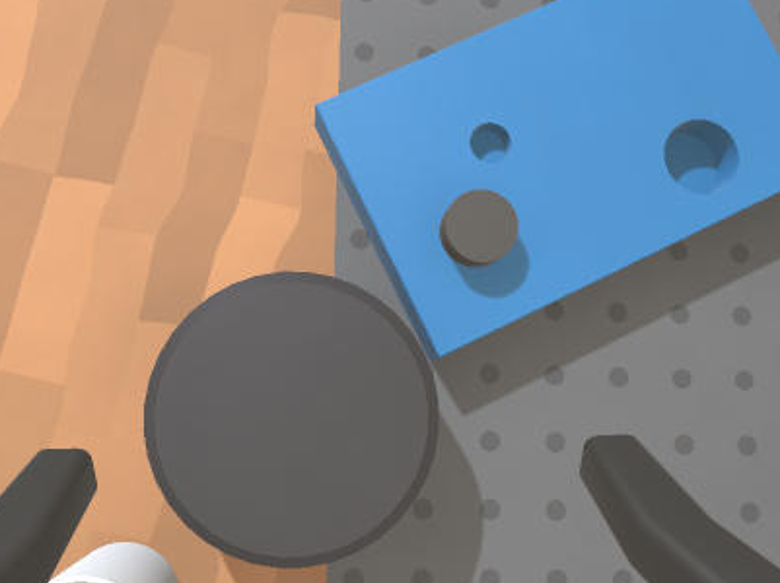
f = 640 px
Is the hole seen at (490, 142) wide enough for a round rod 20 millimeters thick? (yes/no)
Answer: No.
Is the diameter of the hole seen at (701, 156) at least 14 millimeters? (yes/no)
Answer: Yes.
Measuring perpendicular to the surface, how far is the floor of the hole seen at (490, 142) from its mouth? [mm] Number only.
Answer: 6
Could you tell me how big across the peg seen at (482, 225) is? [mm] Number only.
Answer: 23
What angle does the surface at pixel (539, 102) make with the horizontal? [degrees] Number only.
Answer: 0
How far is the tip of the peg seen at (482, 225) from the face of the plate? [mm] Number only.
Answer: 9
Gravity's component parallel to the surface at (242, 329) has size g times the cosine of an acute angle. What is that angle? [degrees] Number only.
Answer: 90
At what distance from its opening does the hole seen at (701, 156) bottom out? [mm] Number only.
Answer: 12
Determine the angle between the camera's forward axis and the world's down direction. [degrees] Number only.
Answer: 12
